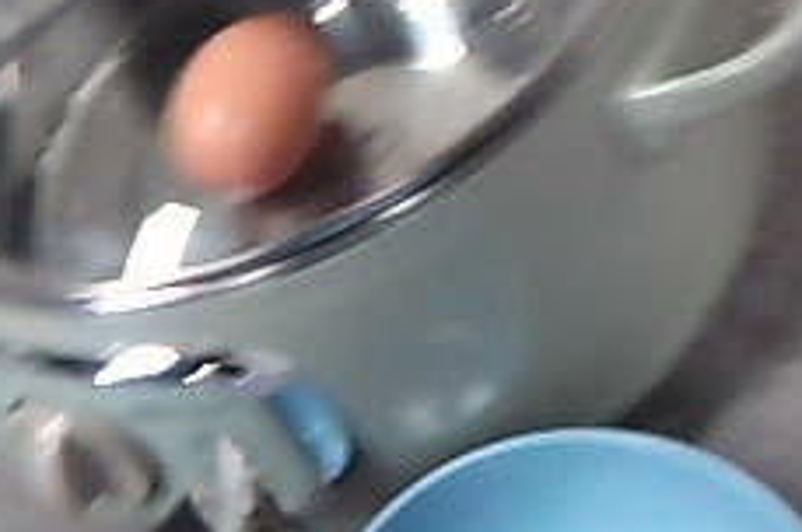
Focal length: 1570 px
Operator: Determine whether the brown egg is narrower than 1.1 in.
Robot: Nope.
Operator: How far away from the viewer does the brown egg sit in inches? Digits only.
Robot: 17.2
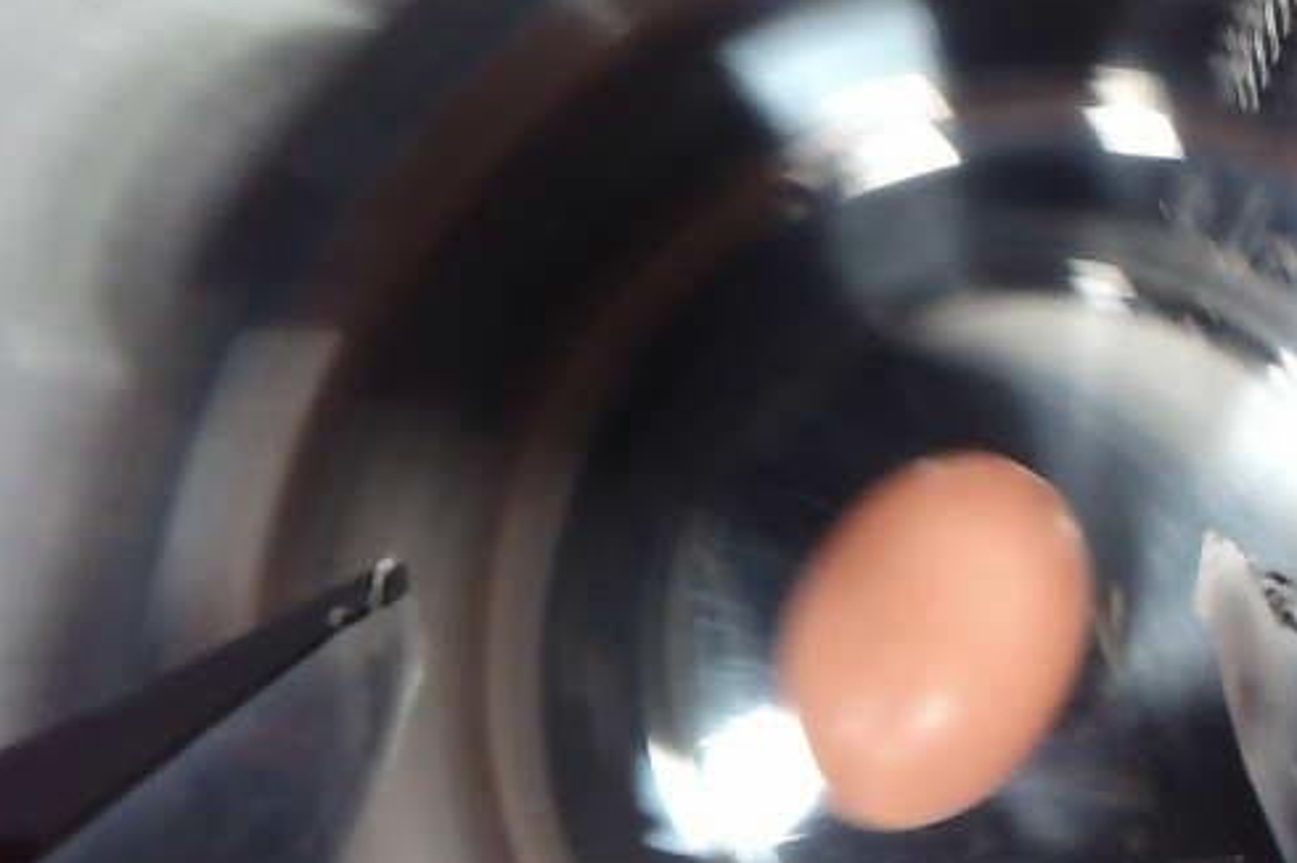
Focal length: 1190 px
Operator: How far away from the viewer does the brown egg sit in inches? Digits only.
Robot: 6.7
